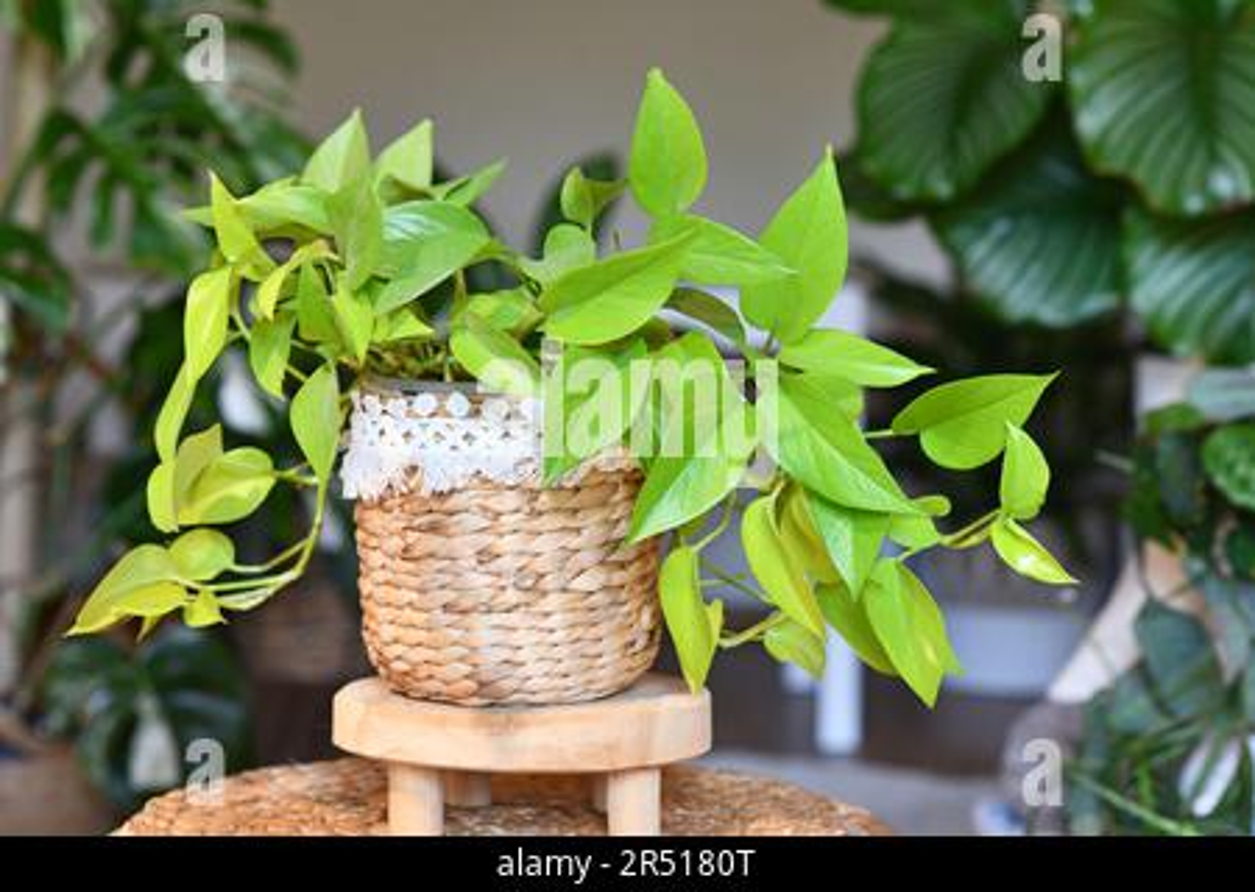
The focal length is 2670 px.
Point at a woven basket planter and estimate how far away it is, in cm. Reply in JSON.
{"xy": [497, 564], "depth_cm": 129.6}
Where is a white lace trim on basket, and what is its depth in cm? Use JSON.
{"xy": [442, 444], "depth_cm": 129.0}
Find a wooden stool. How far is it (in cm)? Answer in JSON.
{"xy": [522, 745], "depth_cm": 130.4}
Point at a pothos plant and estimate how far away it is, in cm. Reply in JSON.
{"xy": [617, 313], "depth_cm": 122.6}
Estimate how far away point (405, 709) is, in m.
1.328
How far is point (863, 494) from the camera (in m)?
1.230
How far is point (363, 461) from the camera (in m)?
1.320
